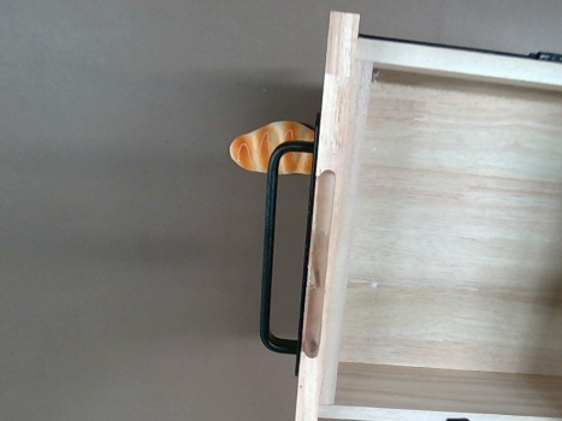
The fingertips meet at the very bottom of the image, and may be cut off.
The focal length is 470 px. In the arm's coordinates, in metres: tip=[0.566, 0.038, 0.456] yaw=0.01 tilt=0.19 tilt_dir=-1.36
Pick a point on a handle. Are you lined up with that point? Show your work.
Handle: at (279, 345)
Where the gripper would land: (311, 250)
Offset right in the picture ≈ -0.029 m
Offset up in the picture ≈ -0.092 m
Picture right, in the arm's axes = (cos(yaw), sin(yaw)) = (cos(0.01), sin(0.01)) = (1.000, 0.010)
Picture up, in the arm's axes = (-sin(yaw), cos(yaw)) = (-0.010, 1.000)
Move = offset right × picture right + offset up × picture up = -0.029 × (1.000, 0.010) + (-0.092) × (-0.010, 1.000) = (-0.028, -0.092) m
Target = tip + move = (0.566, 0.038) + (-0.028, -0.092) = (0.538, -0.054) m
Length of the move = √((-0.028)² + (-0.092)²) = 0.096 m
Lined up (within 0.02 m)? 0.096 ≥ 0.02, so no
